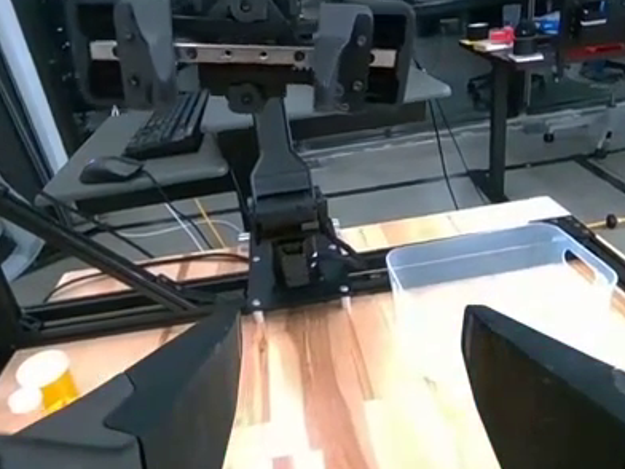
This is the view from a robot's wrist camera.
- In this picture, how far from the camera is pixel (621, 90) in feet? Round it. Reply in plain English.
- It's roughly 10 feet from the lens.
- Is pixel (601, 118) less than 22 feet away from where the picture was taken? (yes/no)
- yes
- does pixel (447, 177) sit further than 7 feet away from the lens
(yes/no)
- yes
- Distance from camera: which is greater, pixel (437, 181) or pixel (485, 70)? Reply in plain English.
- Pixel (485, 70) lies farther out.
